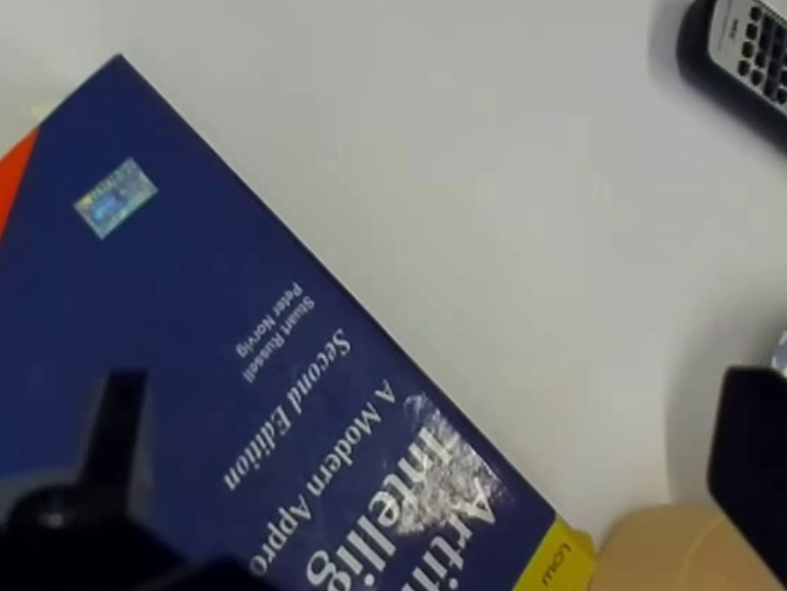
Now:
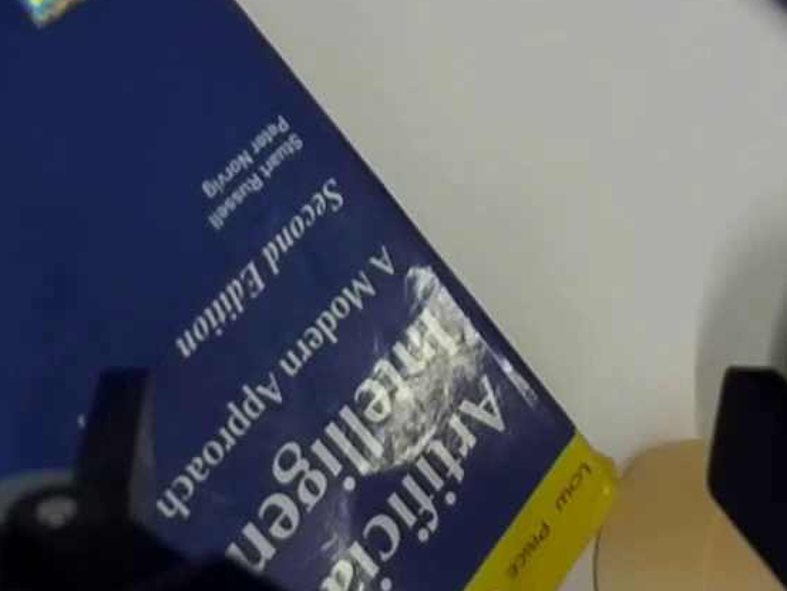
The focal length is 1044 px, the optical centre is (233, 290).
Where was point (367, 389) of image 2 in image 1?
[379, 500]
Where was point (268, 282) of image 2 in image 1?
[293, 421]
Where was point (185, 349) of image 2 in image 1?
[231, 483]
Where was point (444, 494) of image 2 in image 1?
[448, 581]
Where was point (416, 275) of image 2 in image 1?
[413, 401]
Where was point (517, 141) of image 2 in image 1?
[496, 259]
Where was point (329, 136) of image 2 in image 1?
[335, 293]
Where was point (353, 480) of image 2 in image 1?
[372, 576]
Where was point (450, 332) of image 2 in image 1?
[444, 444]
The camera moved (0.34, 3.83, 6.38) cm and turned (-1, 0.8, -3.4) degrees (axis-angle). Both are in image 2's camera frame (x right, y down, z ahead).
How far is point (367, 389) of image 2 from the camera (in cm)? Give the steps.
In image 1: (379, 500)
Lens distortion: small
Without the rotation = (379, 500) rotated by (1, -0.8, 3.4) degrees = (352, 489)
Parallax in y = 489 - 389 = 100 px
Pixels from centre = 489 - 290 = 199 px
Depth = (focal length * move down - pixels from centre * move ahead) / parallax = (1044 * 3.83 - 199 * 6.38) / 100 = (3998.52 - 1269.62) / 100 = 2728.9 / 100 = 27.3 cm
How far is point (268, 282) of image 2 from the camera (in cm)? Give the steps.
In image 1: (293, 421)
Lens distortion: small
Without the rotation = (293, 421) rotated by (1, -0.8, 3.4) degrees = (271, 405)
Parallax in y = 405 - 282 = 123 px
Pixels from centre = 405 - 290 = 115 px
Depth = (focal length * move down - pixels from centre * move ahead) / parallax = (1044 * 3.83 - 115 * 6.38) / 123 = (3998.52 - 733.7) / 123 = 3264.82 / 123 = 26.5 cm
